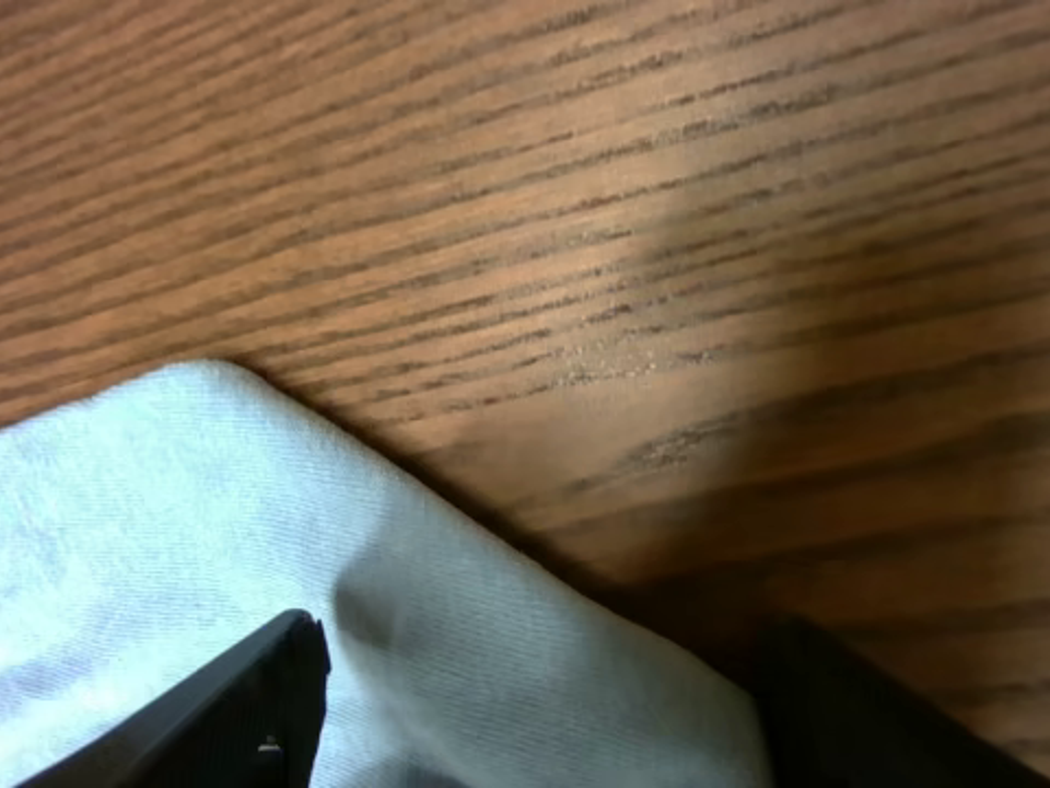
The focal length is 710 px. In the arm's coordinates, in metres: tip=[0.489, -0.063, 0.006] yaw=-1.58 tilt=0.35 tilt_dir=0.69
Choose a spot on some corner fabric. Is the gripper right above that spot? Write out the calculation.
Corner fabric: at (77, 548)
Where the gripper would land: (539, 651)
Gap right in the picture ≈ -0.089 m
Gap up in the picture ≈ 0.001 m
Picture right, in the arm's axes = (cos(yaw), sin(yaw)) = (cos(-1.58), sin(-1.58)) = (-0.009, -1.000)
Picture up, in the arm's axes = (-sin(yaw), cos(yaw)) = (1.000, -0.009)
Move = gap right × picture right + gap up × picture up = -0.089 × (-0.009, -1.000) + 0.001 × (1.000, -0.009) = (0.002, 0.089) m
Target = tip + move = (0.489, -0.063) + (0.002, 0.089) = (0.491, 0.026) m
Length of the move = √(0.002² + 0.089²) = 0.089 m
Lined up (within 0.02 m)? 0.089 ≥ 0.02, so no
